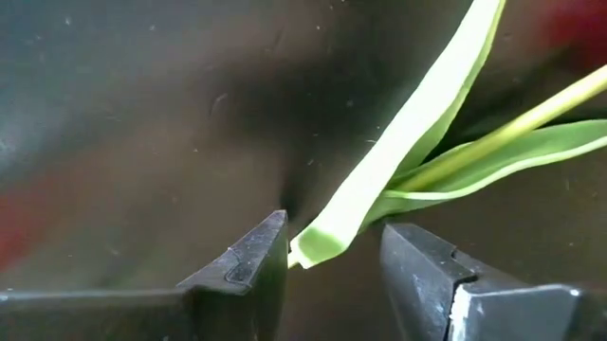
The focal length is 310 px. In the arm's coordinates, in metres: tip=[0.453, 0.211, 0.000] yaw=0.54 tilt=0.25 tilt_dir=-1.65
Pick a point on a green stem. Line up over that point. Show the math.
Green stem: at (589, 86)
Going straight down, the gripper lands at: (338, 223)
Error right in the image: about 0.058 m
Error up in the image: about 0.052 m
Image right, in the arm's axes = (cos(yaw), sin(yaw)) = (cos(0.54), sin(0.54)) = (0.858, 0.514)
Image up, in the arm's axes = (-sin(yaw), cos(yaw)) = (-0.514, 0.858)
Move = error right * image right + error up * image up = 0.058 * (0.858, 0.514) + 0.052 * (-0.514, 0.858) = (0.023, 0.074) m
Target = tip + move = (0.453, 0.211) + (0.023, 0.074) = (0.476, 0.285) m
Length of the move = sqrt(0.023^2 + 0.074^2) = 0.077 m
Lined up already (within 0.02 m)? 0.077 >= 0.02, so no
